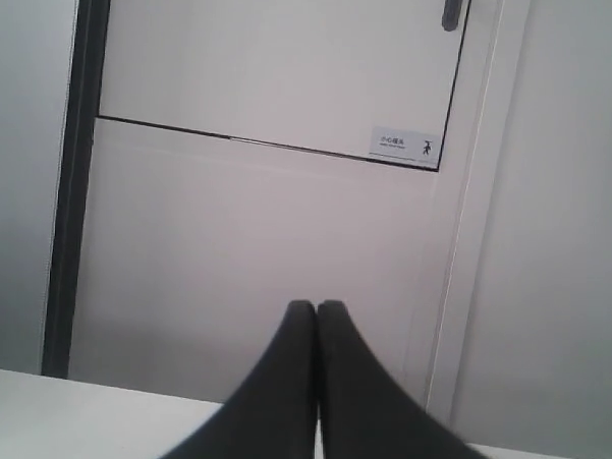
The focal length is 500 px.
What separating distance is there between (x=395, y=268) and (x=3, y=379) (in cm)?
73.9

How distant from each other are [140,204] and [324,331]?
1.051m

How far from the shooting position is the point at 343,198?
108.0 cm

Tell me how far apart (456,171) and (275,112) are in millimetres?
406

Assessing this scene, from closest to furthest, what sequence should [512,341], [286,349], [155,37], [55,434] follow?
[286,349] → [55,434] → [155,37] → [512,341]

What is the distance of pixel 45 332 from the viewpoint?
104.1cm

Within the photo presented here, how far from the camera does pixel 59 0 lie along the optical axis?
92.7cm

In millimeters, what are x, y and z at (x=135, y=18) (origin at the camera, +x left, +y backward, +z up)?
(348, -1015, 432)

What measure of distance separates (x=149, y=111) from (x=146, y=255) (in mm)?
312

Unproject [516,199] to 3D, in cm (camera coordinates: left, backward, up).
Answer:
(-45.1, -107.5, 6.4)

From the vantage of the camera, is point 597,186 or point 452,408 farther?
point 452,408

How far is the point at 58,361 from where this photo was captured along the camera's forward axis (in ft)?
3.669

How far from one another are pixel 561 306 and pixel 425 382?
340mm

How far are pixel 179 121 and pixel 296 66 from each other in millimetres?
273

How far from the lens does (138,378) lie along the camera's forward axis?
1.156m

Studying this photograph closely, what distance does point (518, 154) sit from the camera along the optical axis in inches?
41.64

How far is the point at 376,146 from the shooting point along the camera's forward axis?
41.72 inches

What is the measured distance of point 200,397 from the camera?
3.802 ft

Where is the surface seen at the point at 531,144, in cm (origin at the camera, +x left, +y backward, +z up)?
(-47.4, -105.4, 18.1)

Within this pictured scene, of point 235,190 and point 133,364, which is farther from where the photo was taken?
point 133,364

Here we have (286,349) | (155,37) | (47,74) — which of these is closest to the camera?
(286,349)

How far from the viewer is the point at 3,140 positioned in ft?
3.204

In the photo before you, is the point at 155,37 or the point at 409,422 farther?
the point at 155,37
